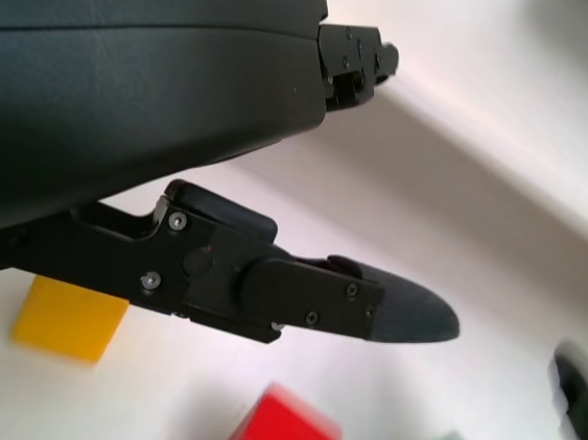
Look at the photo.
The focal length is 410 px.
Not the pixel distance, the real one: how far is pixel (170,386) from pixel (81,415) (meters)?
0.049m

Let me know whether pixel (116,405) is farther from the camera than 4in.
Yes

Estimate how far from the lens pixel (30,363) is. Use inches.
7.4in

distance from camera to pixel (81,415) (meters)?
0.183m

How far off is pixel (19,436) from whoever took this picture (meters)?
0.163m

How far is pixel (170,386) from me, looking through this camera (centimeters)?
22.3cm

